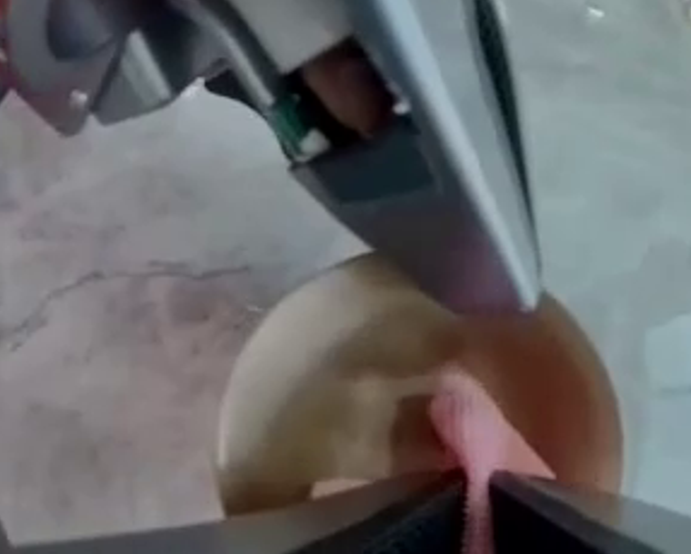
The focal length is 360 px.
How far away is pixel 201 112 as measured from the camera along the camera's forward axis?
8.04 inches

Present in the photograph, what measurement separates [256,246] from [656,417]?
0.221 m

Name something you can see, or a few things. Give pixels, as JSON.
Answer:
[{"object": "pink checked cloth", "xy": [461, 441]}]

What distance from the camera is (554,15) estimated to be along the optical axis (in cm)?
24.9

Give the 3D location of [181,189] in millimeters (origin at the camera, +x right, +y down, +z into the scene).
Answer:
(-84, -43, 189)

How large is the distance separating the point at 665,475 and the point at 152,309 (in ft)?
0.878

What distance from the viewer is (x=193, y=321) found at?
6.45 inches

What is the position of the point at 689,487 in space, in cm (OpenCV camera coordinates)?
(17.8, 12.1, 12.0)

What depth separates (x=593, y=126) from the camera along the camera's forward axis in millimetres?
197

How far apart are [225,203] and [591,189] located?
0.662 feet

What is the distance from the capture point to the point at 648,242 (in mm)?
164

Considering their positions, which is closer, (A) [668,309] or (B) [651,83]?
(A) [668,309]

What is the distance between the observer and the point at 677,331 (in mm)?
146

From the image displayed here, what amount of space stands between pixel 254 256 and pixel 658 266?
0.222 meters

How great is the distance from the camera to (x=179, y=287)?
17.0 cm

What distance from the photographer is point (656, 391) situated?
13.8 centimetres
